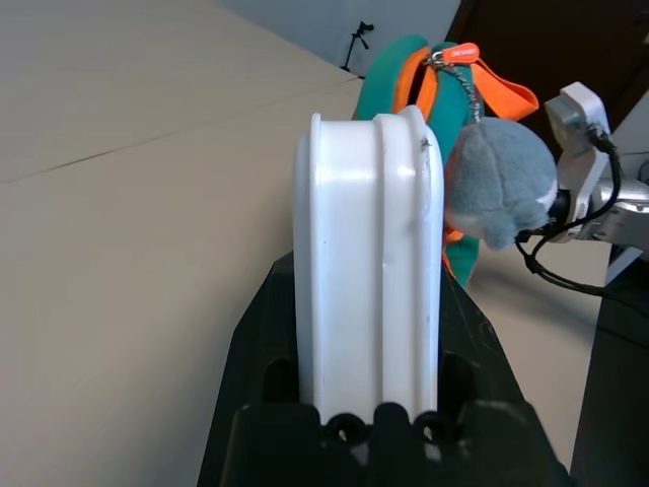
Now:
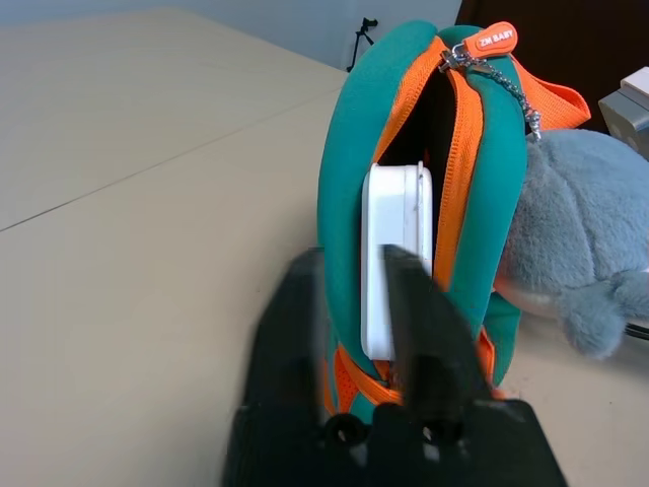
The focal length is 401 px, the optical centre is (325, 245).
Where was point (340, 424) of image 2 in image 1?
on the gripper
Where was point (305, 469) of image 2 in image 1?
on the gripper
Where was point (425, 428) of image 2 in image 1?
on the gripper
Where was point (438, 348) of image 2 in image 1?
on the gripper
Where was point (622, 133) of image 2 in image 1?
[558, 128]
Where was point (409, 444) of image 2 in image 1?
on the gripper
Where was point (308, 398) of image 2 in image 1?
on the gripper
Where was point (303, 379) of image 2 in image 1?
on the gripper
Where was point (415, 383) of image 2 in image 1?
on the gripper
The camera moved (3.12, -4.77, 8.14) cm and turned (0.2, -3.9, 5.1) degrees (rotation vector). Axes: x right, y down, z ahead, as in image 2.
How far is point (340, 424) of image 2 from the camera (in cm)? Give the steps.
In image 1: it moves with the camera, so can't triangulate
Depth by eye ≈ 6.6 cm
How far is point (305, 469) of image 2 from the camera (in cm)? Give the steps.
In image 1: it moves with the camera, so can't triangulate
Depth by eye ≈ 5.8 cm
